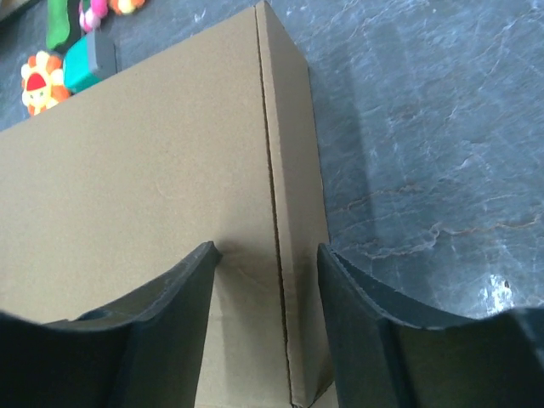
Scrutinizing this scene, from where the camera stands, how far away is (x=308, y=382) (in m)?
0.128

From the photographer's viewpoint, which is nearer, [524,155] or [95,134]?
[524,155]

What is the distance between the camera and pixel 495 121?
6.29 inches

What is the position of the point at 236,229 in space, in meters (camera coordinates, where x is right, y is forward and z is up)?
(-0.015, 0.150, -0.011)

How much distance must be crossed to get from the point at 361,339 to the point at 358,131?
139 millimetres

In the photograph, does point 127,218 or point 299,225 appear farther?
point 127,218

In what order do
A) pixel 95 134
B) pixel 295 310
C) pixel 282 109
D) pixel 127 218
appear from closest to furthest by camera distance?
pixel 295 310 → pixel 282 109 → pixel 127 218 → pixel 95 134

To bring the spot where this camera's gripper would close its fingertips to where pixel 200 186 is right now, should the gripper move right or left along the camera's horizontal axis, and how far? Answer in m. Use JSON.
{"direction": "left", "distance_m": 0.032}

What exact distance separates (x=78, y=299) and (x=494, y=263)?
0.220m

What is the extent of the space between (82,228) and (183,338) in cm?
14.1

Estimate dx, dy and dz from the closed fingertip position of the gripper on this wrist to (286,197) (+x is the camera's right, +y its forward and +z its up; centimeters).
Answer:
(0.9, -0.7, 2.4)

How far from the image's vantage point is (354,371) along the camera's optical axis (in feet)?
0.268

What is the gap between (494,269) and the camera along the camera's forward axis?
5.96 inches

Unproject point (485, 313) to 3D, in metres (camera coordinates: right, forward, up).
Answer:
(0.099, 0.150, -0.050)

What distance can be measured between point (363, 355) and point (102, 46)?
0.333 meters

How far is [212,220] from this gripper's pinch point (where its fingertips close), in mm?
30

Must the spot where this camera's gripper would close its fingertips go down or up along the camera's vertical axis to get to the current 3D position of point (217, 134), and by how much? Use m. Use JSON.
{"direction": "up", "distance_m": 0.055}

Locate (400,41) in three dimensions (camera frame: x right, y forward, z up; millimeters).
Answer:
(74, 187, 93)

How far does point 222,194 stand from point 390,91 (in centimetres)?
11.2

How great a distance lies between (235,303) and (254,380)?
0.032m

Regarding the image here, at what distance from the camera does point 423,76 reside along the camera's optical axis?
179mm

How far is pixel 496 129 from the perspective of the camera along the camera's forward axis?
15.9cm

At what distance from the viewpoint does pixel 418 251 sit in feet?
0.548

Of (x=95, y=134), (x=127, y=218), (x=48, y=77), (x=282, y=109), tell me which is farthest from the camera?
(x=48, y=77)

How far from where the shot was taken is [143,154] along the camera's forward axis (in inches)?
7.20

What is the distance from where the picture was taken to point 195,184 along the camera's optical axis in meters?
0.163

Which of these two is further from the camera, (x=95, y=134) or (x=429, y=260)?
(x=95, y=134)
